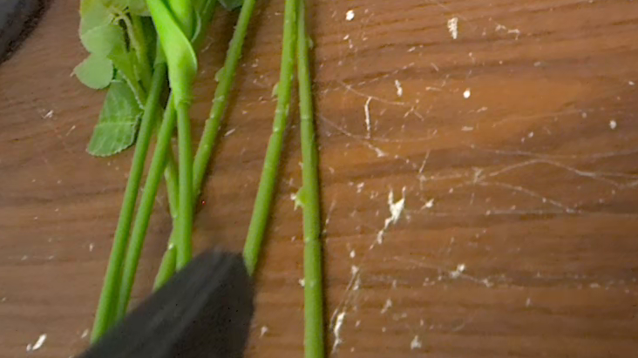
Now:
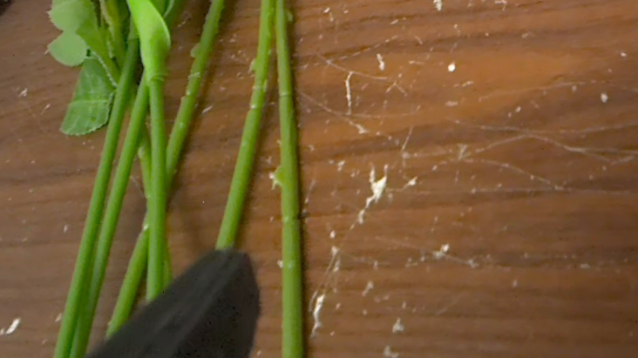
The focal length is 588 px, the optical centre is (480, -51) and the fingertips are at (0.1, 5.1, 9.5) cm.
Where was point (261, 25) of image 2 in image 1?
[283, 51]
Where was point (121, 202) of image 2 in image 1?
[147, 222]
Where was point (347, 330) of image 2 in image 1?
[366, 347]
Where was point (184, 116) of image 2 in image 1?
[208, 138]
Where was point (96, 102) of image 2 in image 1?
[122, 124]
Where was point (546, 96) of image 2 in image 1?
[557, 122]
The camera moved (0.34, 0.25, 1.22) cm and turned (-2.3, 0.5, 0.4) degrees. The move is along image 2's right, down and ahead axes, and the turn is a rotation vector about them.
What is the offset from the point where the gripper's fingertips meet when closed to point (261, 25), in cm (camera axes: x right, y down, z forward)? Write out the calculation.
In image 1: (283, 51)
Lens distortion: small
Without the rotation = (283, 51) rotated by (2.3, -0.5, -0.4) degrees = (279, 28)
Shift in x = 279 - 261 = 18 px
Pixels from centre = 279 - 480 = -201 px
Depth = (focal length × move right - pixels from centre × move ahead) / shift = (588 × 0.34 - (-201) × 1.22) / 18 = (199.92 - (-245.22)) / 18 = 445.14 / 18 = 24.7 cm
Right of the camera ≈ -9.3 cm
Down from the camera ≈ 3.0 cm
From the fingertips = (right, down, depth) - fingertips = (-9.3, 3.0, 24.7) - (0.1, 5.1, 9.5) = (-9.4, -2.1, 15.2) cm
Is that point where the fingertips would close? no
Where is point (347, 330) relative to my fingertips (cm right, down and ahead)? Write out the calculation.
In image 1: (366, 347)
Lens distortion: small
Without the rotation = (366, 347) rotated by (2.3, -0.5, -0.4) degrees = (366, 315)
Shift in x = 366 - 347 = 19 px
Pixels from centre = 366 - 480 = -114 px
Depth = (focal length × move right - pixels from centre × move ahead) / shift = (588 × 0.34 - (-114) × 1.22) / 19 = (199.92 - (-139.08)) / 19 = 339 / 19 = 17.8 cm
Right of the camera ≈ -4.1 cm
Down from the camera ≈ 10.8 cm
From the fingertips = (right, down, depth) - fingertips = (-4.1, 10.8, 17.8) - (0.1, 5.1, 9.5) = (-4.2, 5.7, 8.3) cm
Is that point where the fingertips would close? no
